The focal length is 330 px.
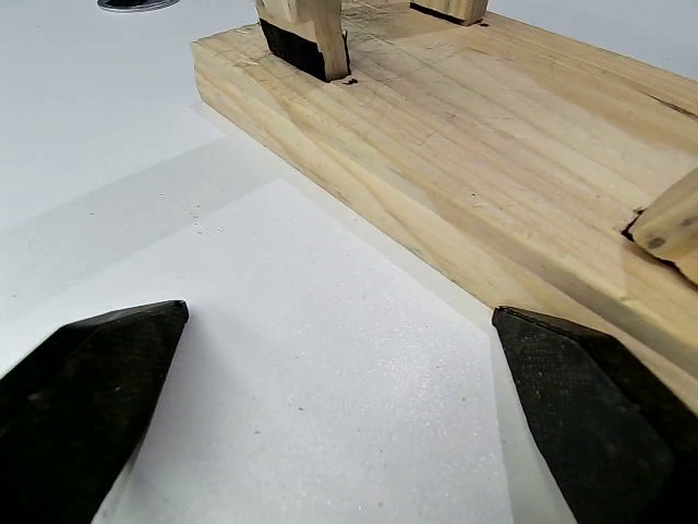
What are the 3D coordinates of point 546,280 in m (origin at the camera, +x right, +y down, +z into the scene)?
(0.054, -0.001, 0.091)

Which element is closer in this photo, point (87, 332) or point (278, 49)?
point (87, 332)

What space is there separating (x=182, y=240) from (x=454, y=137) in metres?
0.099

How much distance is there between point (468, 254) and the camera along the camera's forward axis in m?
0.104

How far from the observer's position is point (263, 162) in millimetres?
146

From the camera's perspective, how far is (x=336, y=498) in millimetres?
75

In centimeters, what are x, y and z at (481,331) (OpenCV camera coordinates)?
(4.1, 1.4, 10.4)

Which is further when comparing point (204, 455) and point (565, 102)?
point (565, 102)

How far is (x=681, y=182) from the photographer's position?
8.2 centimetres

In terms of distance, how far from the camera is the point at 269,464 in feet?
0.257

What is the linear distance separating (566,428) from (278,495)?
62 millimetres

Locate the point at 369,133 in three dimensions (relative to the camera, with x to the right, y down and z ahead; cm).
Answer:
(0.7, -5.3, 11.5)

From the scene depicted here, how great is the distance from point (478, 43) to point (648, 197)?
0.125 metres

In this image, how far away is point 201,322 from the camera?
99mm

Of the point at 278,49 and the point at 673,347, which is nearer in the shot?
the point at 673,347

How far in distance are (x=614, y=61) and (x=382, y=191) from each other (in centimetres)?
14.7

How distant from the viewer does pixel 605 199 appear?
0.089 meters

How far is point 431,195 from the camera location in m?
0.103

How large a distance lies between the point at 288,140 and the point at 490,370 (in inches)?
4.58

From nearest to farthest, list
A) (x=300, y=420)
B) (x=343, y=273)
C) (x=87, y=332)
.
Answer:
(x=87, y=332), (x=300, y=420), (x=343, y=273)

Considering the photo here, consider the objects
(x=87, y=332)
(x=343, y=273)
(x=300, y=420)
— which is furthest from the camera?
(x=343, y=273)

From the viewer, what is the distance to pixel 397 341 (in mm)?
99

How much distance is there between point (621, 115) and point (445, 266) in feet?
0.324
